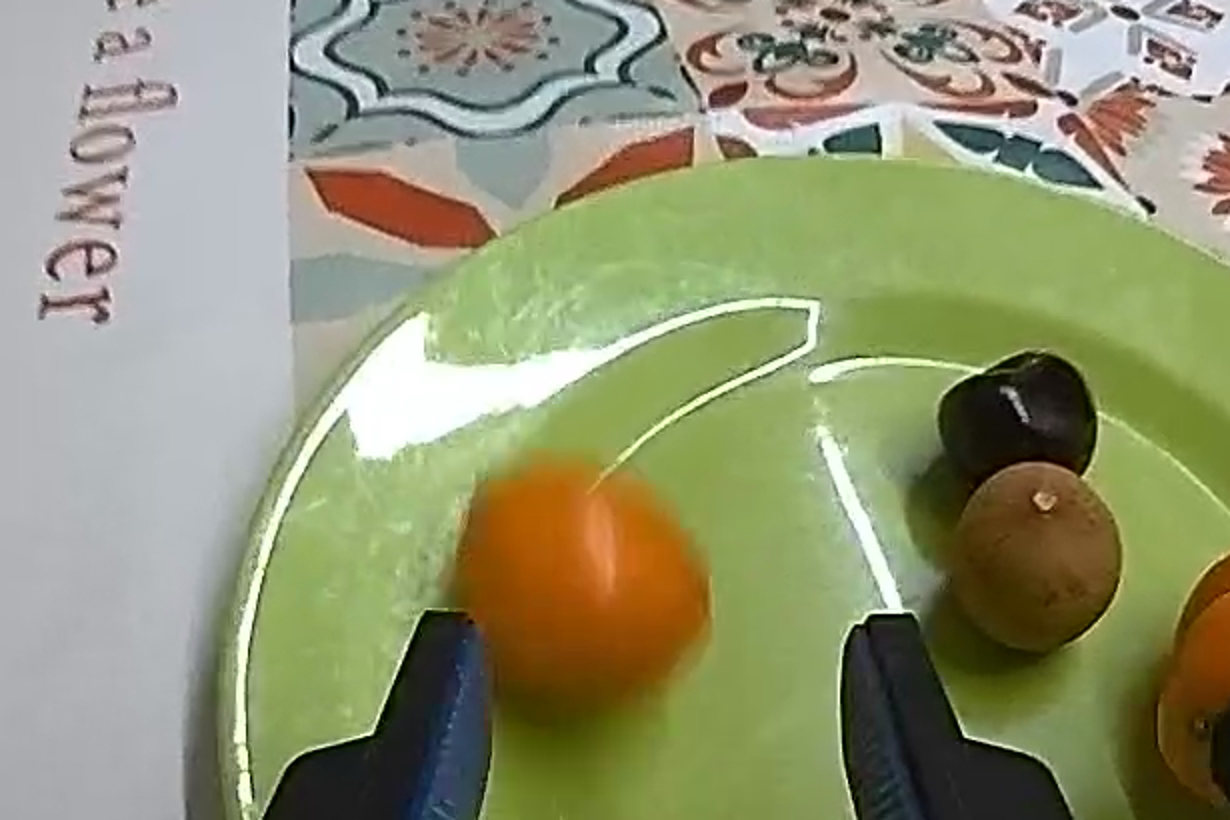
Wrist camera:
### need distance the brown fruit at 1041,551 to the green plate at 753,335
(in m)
0.073

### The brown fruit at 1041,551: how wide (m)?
0.027

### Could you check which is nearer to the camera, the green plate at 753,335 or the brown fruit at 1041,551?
brown fruit

